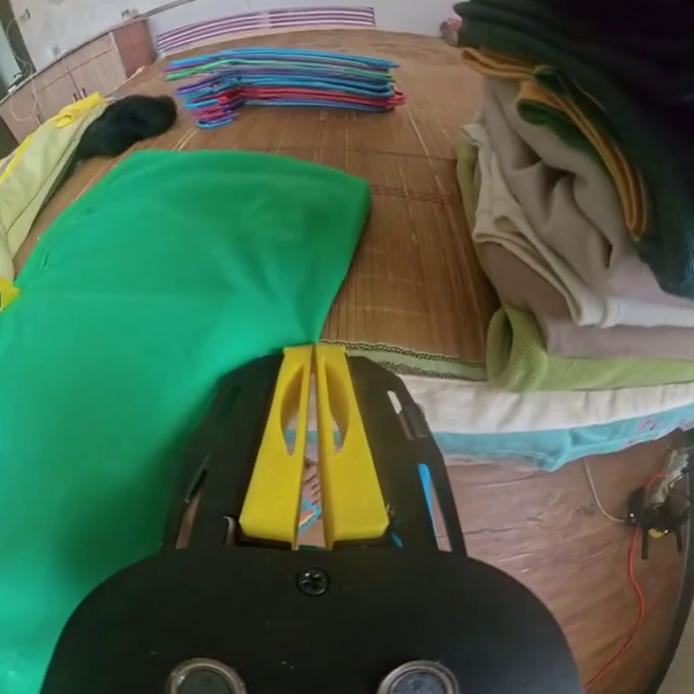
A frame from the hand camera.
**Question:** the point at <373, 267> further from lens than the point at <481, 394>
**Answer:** Yep

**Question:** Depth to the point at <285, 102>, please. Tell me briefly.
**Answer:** Depth: 42.5cm.

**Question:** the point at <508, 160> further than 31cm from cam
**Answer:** Nope

